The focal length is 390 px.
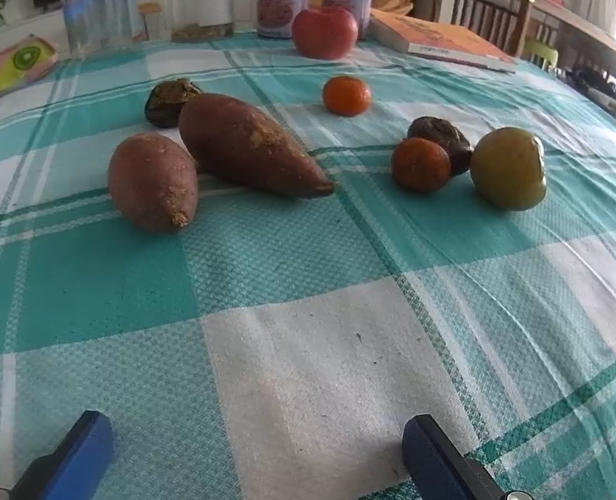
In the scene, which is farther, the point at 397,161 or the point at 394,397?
the point at 397,161

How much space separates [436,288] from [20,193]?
0.227 m

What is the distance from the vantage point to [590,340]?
151 millimetres

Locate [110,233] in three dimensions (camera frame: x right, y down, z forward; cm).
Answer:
(-8.9, -1.0, 16.4)

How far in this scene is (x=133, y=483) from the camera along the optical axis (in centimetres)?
9.0

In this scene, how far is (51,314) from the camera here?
0.128 meters

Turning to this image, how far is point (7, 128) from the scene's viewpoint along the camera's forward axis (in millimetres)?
251

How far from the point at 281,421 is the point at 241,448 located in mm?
15

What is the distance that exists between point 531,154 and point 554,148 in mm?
166

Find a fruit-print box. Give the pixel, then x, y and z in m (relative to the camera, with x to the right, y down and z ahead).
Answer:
(5, 67), at (-0.318, -0.223, 0.305)

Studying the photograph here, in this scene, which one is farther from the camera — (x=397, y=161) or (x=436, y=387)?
(x=397, y=161)

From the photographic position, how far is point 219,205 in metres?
0.183

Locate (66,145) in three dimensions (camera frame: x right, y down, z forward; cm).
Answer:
(-15.8, -7.7, 22.4)

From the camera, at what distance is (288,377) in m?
0.123

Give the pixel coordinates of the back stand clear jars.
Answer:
(98, 6)

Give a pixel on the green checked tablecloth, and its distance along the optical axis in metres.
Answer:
(323, 349), 0.133 metres

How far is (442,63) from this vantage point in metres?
0.448

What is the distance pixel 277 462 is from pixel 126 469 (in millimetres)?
46

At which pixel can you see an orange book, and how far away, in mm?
(440, 40), 464 mm

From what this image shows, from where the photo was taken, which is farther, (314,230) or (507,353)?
(314,230)

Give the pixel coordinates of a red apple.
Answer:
(324, 33)

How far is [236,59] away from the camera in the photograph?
36.1 cm

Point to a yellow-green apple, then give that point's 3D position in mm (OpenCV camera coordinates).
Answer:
[508,167], at (112, -49, 195)
